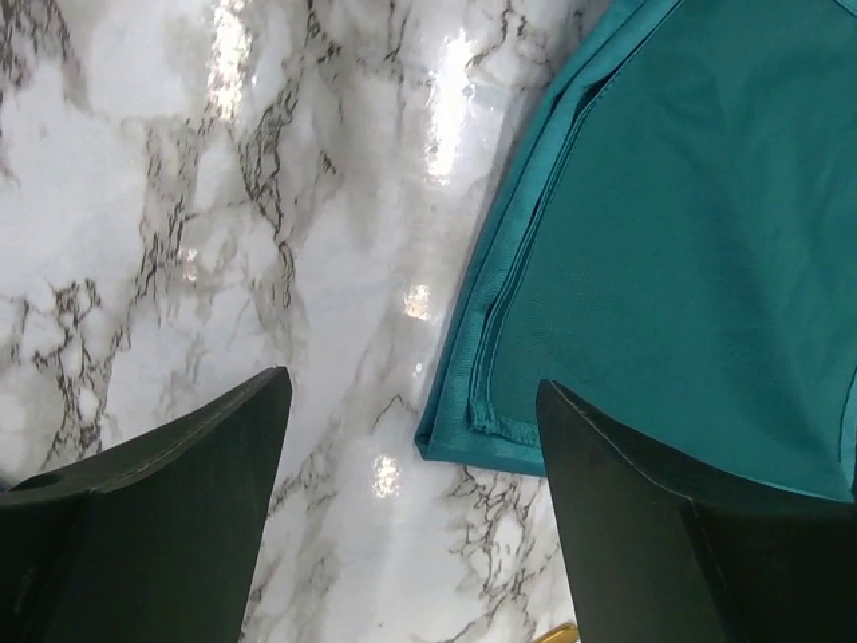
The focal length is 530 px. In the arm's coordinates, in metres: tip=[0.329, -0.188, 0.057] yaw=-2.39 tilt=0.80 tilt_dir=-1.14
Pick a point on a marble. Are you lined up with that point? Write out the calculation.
Marble: at (248, 186)
Going straight down, the gripper lands at: (380, 367)
Gap right in the image ≈ -0.042 m
Gap up in the image ≈ 0.060 m
Image right, in the arm's axes = (cos(yaw), sin(yaw)) = (cos(-2.39), sin(-2.39)) = (-0.731, -0.683)
Image up, in the arm's axes = (-sin(yaw), cos(yaw)) = (0.683, -0.731)
Move = gap right × image right + gap up × image up = -0.042 × (-0.731, -0.683) + 0.060 × (0.683, -0.731) = (0.072, -0.015) m
Target = tip + move = (0.329, -0.188) + (0.072, -0.015) = (0.401, -0.203) m
Distance to move = √(0.072² + (-0.015)²) = 0.074 m
Lined up (within 0.02 m)? 0.074 ≥ 0.02, so no
